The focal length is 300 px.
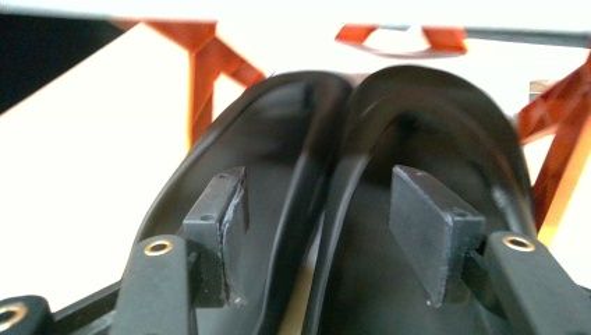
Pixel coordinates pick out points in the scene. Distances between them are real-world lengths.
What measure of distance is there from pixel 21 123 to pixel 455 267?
45.9 centimetres

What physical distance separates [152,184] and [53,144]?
14.9 cm

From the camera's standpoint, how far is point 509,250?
0.062 metres

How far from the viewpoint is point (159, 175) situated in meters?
0.269

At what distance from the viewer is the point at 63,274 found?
0.713ft

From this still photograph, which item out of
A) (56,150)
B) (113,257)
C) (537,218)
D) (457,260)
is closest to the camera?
(457,260)

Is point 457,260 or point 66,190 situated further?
point 66,190

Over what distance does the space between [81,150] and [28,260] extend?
0.119 meters

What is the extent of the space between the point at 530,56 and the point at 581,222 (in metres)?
0.185

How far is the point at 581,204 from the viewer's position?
7.72 inches

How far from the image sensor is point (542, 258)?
0.196ft

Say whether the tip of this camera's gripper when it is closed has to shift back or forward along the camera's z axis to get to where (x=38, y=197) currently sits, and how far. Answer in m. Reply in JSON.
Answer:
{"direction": "forward", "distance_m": 0.159}

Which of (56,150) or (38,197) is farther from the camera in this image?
(56,150)

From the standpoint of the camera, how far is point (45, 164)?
0.986 feet

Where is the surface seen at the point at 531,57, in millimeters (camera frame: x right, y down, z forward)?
(231, -106, 293)

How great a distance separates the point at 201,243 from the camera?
0.233 feet

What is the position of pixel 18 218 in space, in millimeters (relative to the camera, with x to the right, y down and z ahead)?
(-237, 44, 258)

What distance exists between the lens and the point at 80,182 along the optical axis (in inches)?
10.88

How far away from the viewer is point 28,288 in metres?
0.214

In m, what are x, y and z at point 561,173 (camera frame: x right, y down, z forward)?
(0.130, 0.003, 0.147)

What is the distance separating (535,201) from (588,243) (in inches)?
2.41

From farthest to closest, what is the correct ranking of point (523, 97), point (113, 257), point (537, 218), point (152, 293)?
1. point (523, 97)
2. point (113, 257)
3. point (537, 218)
4. point (152, 293)

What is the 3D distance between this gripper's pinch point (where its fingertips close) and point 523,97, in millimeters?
250

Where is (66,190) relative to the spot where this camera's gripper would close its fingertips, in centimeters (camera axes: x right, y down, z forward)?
(-21.6, 1.5, 15.9)

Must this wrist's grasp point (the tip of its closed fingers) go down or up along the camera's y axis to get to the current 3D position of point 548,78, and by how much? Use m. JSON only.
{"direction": "up", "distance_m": 0.086}

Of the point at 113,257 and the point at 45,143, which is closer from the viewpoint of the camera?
the point at 113,257

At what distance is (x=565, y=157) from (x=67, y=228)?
33.5 cm
